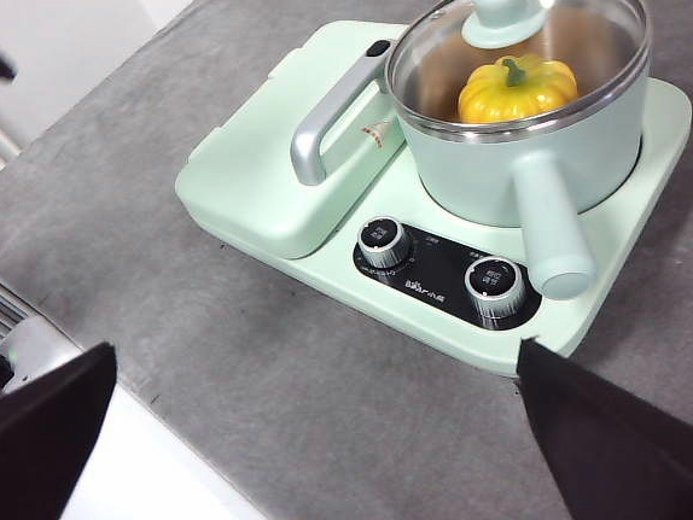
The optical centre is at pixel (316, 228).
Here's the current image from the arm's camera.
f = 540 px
(1) Give the 3D coordinates of the lid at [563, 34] relative to the camera origin, in centimeters, with the axis convention x right, y down, z forward.
Solution: (16.8, -13.2, 37.2)
(2) Position of the glossy yellow pumpkin w.r.t. the fingertips, camera axes x right, y down, z forward, in centimeters.
Solution: (13.4, -12.5, 24.9)
